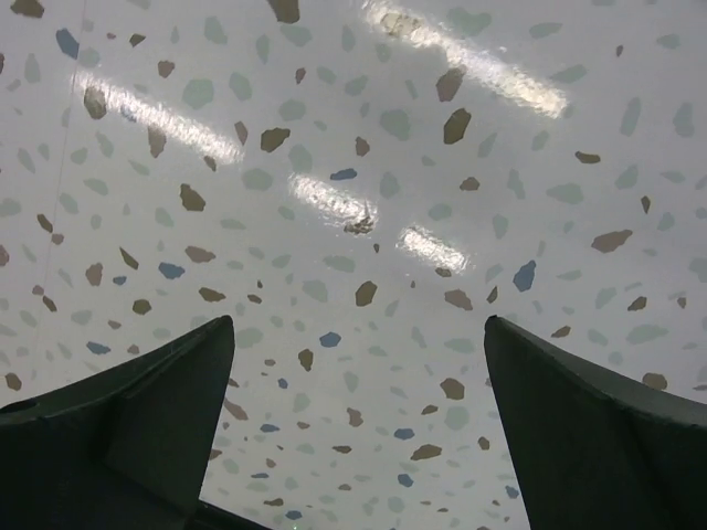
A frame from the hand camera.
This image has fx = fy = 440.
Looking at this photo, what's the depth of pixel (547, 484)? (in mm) roughly 99 millimeters
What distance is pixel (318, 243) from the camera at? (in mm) roughly 281 millimeters
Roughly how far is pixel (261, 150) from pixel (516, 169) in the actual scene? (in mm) roughly 150 millimeters
